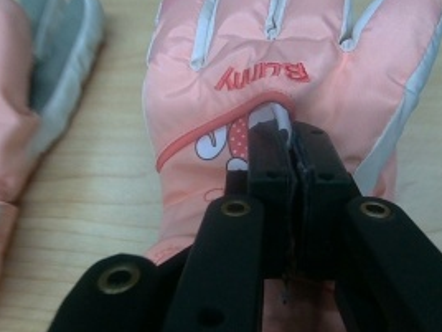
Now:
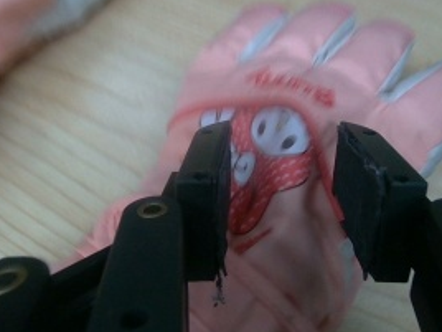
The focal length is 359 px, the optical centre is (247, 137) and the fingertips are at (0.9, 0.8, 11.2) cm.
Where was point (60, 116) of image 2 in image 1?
[81, 211]
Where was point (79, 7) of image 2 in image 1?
[61, 117]
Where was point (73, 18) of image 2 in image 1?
[60, 129]
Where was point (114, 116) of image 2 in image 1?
[125, 192]
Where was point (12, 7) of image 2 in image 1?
[13, 140]
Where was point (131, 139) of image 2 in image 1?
[148, 205]
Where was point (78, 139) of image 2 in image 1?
[104, 223]
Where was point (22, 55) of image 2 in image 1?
[29, 176]
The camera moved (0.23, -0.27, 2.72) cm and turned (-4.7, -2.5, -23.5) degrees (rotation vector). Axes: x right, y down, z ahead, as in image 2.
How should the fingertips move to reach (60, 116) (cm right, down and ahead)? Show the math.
In image 1: (81, 211)
Lens distortion: small
Without the rotation = (81, 211) rotated by (4.7, 2.5, 23.5) degrees = (91, 113)
Disparity in x = 91 − 60 = 31 px
Pixels from centre = 91 − 247 = -156 px
Depth = (focal length × move right − pixels from centre × move ahead) ÷ disparity = (359 × 0.23 − (-156) × 2.72) ÷ 31 = (82.57 − (-424.32)) ÷ 31 = 506.89 ÷ 31 = 16.4 cm
Right of the camera = (x − centre x) × depth ÷ focal length = (60 − 247) × 16.4 ÷ 359 = -8.5 cm
Down from the camera = (y − centre y) × depth ÷ focal length = (116 − 137) × 16.4 ÷ 359 = -1.0 cm
From the fingertips = (right, down, depth) − fingertips = (-8.5, -1.0, 16.4) − (0.9, 0.8, 11.2) = (-9.4, -1.8, 5.2) cm
Between the fingers? no
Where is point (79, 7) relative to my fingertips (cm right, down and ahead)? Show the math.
In image 1: (61, 117)
Lens distortion: small
Without the rotation = (61, 117) rotated by (4.7, 2.5, 23.5) degrees = (106, 19)
Disparity in x = 106 − 79 = 27 px
Pixels from centre = 106 − 247 = -141 px
Depth = (focal length × move right − pixels from centre × move ahead) ÷ disparity = (359 × 0.23 − (-141) × 2.72) ÷ 27 = (82.57 − (-383.52)) ÷ 27 = 466.09 ÷ 27 = 17.3 cm
Right of the camera = (x − centre x) × depth ÷ focal length = (79 − 247) × 17.3 ÷ 359 = -8.1 cm
Down from the camera = (y − centre y) × depth ÷ focal length = (7 − 137) × 17.3 ÷ 359 = -6.3 cm
From the fingertips = (right, down, depth) − fingertips = (-8.1, -6.3, 17.3) − (0.9, 0.8, 11.2) = (-9.0, -7.1, 6.1) cm
Between the fingers? no
